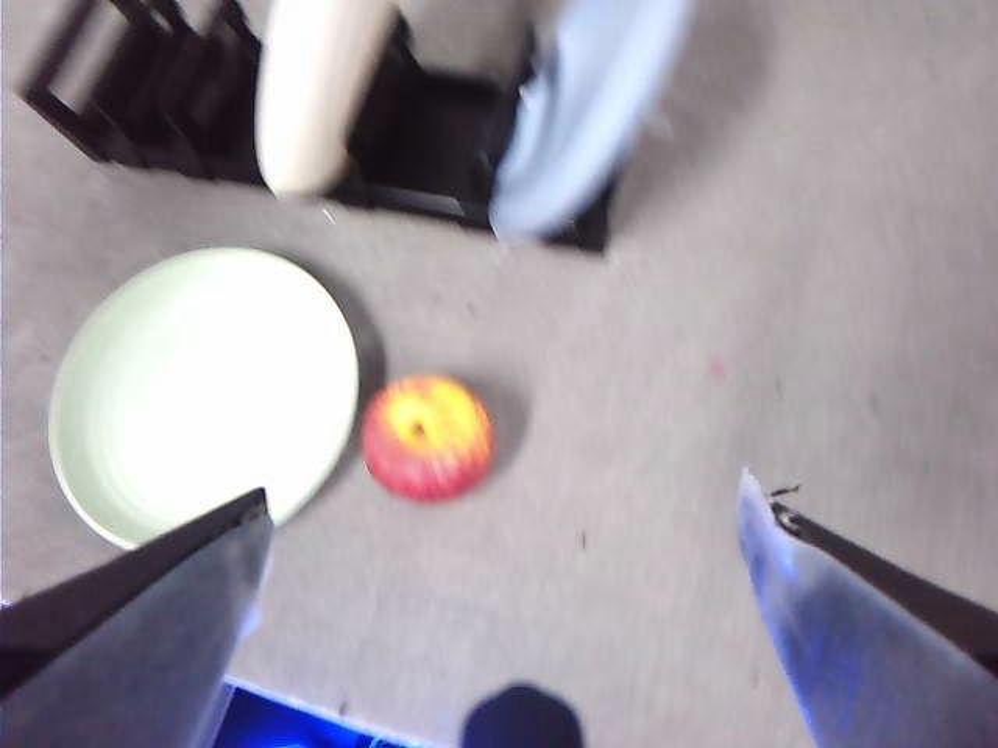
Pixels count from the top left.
To be in line with the apple at (429,438), the fingertips should slide 0.043 m left.
